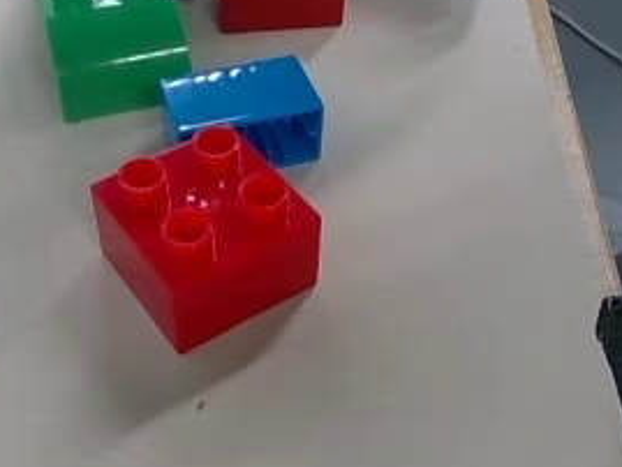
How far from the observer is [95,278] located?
0.188 metres

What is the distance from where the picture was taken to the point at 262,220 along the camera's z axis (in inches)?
6.69

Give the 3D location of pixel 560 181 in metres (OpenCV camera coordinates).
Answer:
(0.055, -0.011, 0.208)

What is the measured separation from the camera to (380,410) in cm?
16.7

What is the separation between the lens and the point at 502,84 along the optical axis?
0.758 ft

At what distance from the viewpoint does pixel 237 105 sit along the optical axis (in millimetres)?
203

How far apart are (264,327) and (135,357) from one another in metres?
0.026

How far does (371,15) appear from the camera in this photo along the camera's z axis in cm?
25.0

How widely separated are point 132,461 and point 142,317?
32 millimetres

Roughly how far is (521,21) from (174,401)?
5.69 inches

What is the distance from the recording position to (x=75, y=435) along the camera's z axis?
162 mm

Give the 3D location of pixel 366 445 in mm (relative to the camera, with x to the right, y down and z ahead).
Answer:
(10, 38, 162)

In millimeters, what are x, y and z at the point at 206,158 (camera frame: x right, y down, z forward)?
(-20, -15, 176)

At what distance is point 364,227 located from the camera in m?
0.198

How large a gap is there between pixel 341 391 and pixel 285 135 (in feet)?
0.207

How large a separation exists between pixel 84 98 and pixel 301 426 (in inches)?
3.97

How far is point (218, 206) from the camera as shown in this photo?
175 mm

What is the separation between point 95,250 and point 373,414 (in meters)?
0.069

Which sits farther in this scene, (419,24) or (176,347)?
(419,24)
